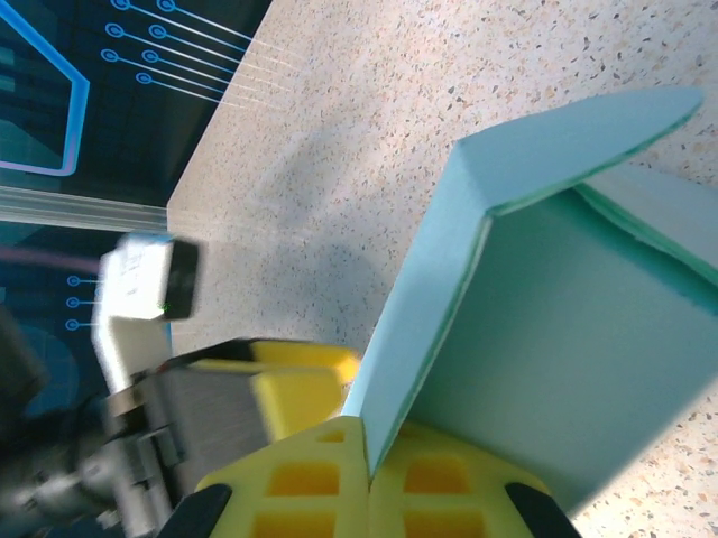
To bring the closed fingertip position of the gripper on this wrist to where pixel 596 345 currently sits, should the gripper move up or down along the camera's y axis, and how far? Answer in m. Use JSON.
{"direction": "up", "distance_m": 0.022}

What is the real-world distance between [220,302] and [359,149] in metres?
0.290

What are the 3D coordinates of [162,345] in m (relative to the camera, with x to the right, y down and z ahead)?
(-0.103, 0.038, 0.227)

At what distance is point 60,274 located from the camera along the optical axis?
0.697 meters

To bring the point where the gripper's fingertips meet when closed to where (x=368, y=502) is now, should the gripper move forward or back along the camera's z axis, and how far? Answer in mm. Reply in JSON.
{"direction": "back", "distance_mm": 33}

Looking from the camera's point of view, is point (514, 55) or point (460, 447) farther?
point (514, 55)

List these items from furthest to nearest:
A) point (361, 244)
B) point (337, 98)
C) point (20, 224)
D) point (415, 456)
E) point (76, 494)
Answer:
point (20, 224)
point (337, 98)
point (361, 244)
point (76, 494)
point (415, 456)

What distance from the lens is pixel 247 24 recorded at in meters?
0.488

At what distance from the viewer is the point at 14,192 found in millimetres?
675

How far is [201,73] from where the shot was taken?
53.9 centimetres

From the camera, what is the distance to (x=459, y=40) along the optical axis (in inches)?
9.21

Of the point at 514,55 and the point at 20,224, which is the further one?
the point at 20,224

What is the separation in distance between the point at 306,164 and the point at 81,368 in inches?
21.79

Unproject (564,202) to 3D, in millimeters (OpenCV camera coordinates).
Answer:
(35, -12, 74)

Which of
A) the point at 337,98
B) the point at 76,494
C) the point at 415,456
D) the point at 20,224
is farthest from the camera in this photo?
the point at 20,224

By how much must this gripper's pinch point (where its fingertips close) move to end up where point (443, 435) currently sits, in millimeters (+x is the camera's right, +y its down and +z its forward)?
(14, -5, -14)

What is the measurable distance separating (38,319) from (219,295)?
0.359 meters

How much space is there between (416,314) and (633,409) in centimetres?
4.7

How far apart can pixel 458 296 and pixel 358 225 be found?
0.244 metres

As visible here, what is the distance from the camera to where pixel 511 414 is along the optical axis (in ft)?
0.270

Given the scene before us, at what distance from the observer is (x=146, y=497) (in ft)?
0.567

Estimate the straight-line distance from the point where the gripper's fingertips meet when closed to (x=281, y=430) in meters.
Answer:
0.078

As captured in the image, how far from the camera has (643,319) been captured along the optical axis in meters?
0.077

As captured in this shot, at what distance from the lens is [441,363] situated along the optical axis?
0.266 feet

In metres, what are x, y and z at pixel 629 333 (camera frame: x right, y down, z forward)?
(0.048, 0.011, 0.077)

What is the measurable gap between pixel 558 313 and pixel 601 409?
2.1 cm
